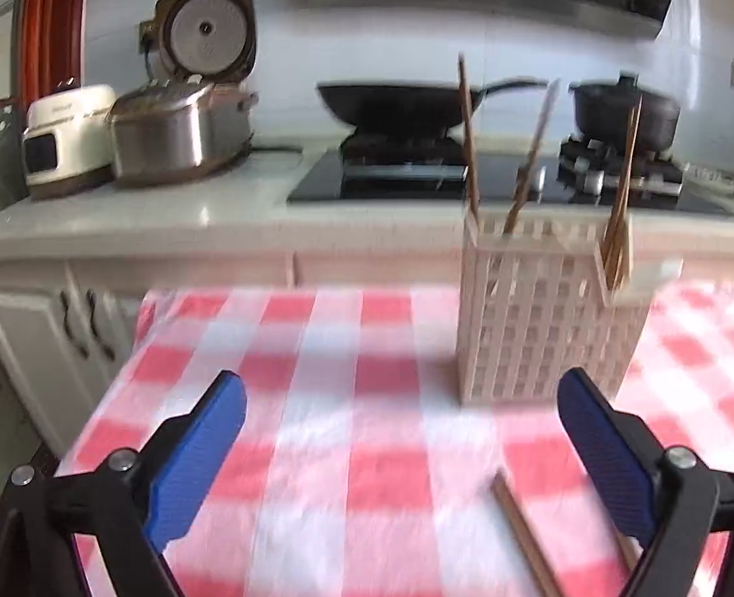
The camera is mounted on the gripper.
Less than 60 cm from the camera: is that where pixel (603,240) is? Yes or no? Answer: Yes
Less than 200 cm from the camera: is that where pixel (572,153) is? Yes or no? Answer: Yes
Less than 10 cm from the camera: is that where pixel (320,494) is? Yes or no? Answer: No
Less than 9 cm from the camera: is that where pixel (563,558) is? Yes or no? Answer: No
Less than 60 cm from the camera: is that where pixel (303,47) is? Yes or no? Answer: No
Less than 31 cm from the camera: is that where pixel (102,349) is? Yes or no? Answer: No
